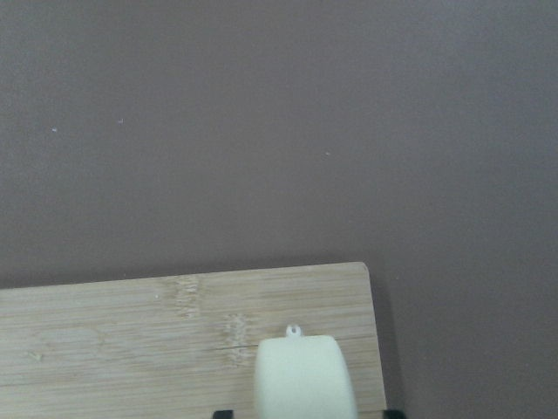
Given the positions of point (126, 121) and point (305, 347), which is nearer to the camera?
point (305, 347)

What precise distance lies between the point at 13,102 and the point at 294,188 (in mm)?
165

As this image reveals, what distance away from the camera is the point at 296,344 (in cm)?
15.6

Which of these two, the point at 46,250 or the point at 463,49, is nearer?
the point at 46,250

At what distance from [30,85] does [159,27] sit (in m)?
0.08

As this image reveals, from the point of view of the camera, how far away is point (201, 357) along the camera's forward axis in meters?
0.18

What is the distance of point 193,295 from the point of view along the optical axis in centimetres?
18.7

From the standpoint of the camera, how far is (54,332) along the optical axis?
18.2 cm

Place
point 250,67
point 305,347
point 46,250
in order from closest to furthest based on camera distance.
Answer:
point 305,347
point 46,250
point 250,67

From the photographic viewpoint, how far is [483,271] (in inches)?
8.25

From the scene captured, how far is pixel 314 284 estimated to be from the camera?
0.19m

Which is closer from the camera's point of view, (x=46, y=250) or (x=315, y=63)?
(x=46, y=250)

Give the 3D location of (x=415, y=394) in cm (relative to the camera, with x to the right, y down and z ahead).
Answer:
(6.6, 8.8, 19.5)

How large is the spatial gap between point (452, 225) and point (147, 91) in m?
0.18

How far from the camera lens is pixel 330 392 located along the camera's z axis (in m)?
0.14

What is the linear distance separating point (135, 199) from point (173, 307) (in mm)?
64

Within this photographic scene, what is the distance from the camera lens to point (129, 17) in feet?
0.79

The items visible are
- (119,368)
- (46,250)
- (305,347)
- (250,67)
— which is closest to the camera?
(305,347)

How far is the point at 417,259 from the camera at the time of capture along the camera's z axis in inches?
8.28

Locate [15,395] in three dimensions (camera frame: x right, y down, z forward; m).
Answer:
(-0.115, 0.080, 0.176)

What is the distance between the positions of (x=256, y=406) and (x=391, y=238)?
4.36 inches

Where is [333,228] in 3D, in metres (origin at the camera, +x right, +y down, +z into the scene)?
(0.028, 0.009, 0.213)

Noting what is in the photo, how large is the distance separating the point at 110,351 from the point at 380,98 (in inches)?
7.48
